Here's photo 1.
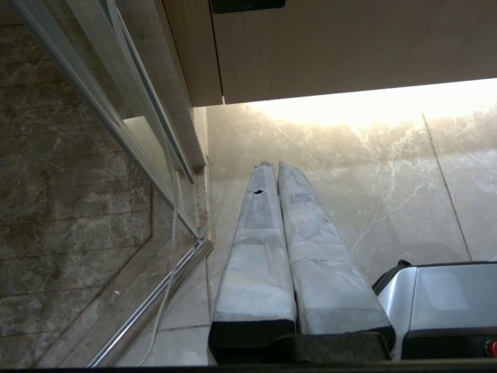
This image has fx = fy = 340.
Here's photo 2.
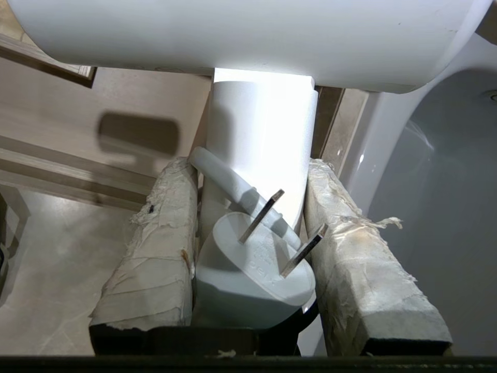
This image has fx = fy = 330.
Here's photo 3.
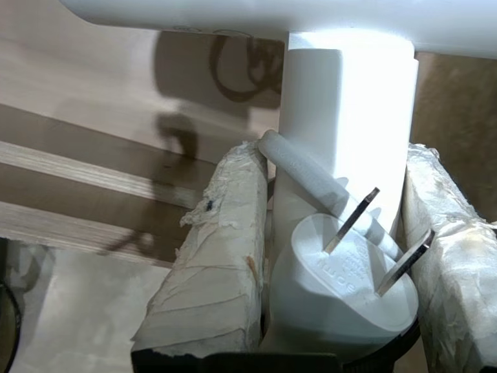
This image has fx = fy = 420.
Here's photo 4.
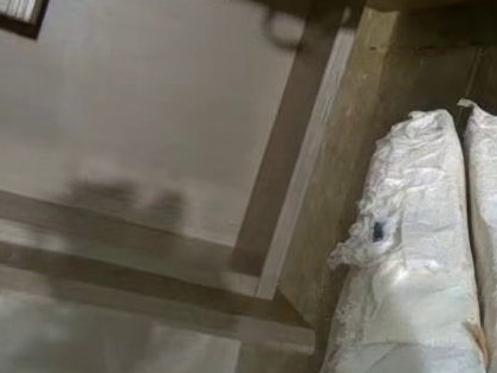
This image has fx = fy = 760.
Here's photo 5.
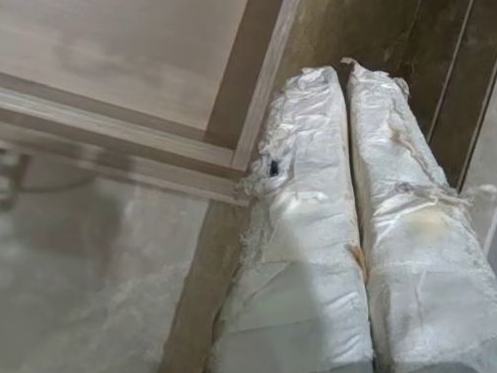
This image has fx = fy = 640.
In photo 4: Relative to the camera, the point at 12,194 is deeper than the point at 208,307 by 97 millimeters.
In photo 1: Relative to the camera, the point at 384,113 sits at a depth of 856 millimeters.
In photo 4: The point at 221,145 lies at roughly 773 millimeters from the camera.
